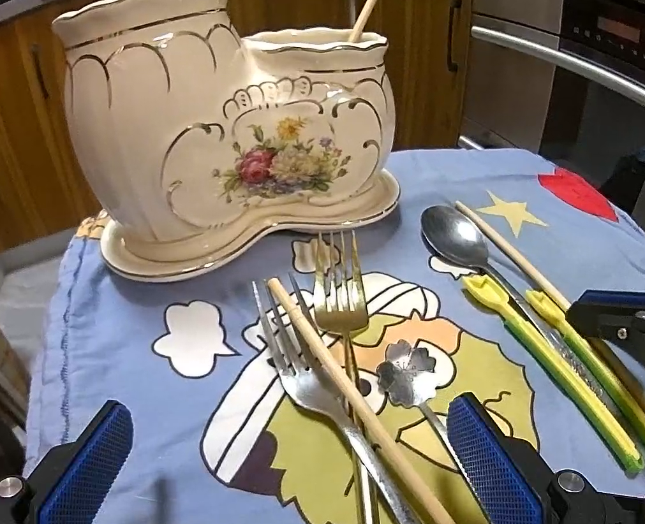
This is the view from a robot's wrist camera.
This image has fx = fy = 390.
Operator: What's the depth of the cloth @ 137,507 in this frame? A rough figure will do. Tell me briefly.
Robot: 4 inches, roughly.
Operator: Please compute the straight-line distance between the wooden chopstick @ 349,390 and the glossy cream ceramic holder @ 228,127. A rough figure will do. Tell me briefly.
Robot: I'd say 5 inches.
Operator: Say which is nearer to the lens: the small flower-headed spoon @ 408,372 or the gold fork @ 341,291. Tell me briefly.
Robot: The small flower-headed spoon is closer to the camera.
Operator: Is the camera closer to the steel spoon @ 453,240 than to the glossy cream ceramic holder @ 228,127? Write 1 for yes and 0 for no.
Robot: 0
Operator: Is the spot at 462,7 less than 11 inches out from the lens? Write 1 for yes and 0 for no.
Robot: 0
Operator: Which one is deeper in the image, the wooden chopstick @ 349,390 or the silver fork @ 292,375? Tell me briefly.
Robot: That's the silver fork.
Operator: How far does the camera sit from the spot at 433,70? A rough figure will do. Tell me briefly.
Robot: Roughly 29 inches from the viewpoint.
